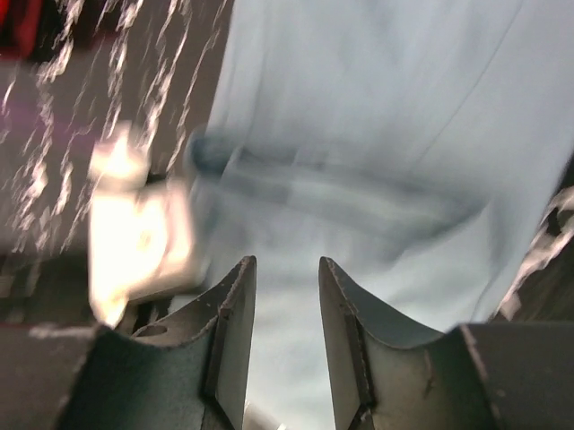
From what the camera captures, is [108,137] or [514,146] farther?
[108,137]

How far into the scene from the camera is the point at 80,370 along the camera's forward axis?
0.032 meters

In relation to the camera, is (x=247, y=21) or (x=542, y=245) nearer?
(x=542, y=245)

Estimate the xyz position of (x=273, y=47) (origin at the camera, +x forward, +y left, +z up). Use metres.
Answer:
(0.260, 0.012, 0.128)

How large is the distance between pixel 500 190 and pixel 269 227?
0.158 m

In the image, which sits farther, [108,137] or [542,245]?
[108,137]

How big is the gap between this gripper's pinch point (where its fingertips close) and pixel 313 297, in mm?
116

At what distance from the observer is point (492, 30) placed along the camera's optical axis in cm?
19.7

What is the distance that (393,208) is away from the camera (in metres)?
0.233

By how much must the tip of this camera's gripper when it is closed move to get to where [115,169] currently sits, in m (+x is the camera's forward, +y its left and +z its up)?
(0.008, 0.077, 0.042)

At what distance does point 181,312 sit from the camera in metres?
0.088

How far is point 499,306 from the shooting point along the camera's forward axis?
8.38 inches

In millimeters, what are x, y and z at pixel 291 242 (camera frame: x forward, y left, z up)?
(266, -1, -18)

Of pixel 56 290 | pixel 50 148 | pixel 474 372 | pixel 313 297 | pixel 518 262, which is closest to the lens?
pixel 474 372

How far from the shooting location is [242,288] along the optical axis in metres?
0.107

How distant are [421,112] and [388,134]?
2.4 cm

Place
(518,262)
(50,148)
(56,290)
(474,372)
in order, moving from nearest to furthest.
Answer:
(474,372), (56,290), (518,262), (50,148)

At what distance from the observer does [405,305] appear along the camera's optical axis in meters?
0.234

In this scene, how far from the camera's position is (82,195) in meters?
0.390

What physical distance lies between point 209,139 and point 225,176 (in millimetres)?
36

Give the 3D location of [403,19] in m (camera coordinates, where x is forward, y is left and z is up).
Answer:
(0.217, -0.070, 0.125)

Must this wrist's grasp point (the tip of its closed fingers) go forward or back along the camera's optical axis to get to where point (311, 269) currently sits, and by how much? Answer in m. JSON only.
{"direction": "forward", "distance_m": 0.112}

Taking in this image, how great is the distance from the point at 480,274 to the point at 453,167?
2.66 inches

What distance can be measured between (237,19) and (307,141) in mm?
115

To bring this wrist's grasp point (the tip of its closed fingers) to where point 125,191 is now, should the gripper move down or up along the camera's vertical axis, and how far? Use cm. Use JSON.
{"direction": "up", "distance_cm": 3.2}

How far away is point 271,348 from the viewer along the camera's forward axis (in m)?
0.262

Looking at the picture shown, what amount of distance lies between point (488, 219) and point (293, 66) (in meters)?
0.168
